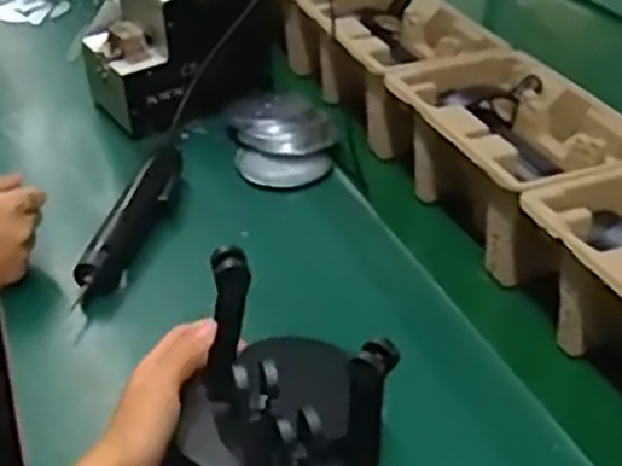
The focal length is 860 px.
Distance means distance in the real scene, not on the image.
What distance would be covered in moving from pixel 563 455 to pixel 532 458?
0.065 ft

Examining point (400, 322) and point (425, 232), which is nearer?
point (400, 322)

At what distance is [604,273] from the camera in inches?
22.66

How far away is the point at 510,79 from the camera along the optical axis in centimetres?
83.9

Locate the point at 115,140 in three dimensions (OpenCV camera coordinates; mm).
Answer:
(-222, -105, 959)

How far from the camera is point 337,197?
826mm

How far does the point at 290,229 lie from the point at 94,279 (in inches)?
7.18

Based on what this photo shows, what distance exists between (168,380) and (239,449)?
0.087 metres

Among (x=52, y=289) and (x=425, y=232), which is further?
(x=425, y=232)

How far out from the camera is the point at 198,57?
912mm

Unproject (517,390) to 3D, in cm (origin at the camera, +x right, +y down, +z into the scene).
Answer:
(14.2, 10.9, 61.2)

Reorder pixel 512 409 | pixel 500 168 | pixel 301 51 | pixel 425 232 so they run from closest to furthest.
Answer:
pixel 512 409
pixel 500 168
pixel 425 232
pixel 301 51

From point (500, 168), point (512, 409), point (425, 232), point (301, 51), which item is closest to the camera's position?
point (512, 409)

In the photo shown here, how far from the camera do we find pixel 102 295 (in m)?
0.712

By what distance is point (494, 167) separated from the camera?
680mm

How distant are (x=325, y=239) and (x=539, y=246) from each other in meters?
0.180

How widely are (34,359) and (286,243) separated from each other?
23.7 cm

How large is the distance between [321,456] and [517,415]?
0.470 ft

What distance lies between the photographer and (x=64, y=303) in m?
0.696

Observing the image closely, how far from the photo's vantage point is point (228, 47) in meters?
0.925

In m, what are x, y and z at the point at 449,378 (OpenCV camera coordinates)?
(0.097, 0.103, 0.619)

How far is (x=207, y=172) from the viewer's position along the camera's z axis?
0.859 m

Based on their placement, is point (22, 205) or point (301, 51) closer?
point (22, 205)
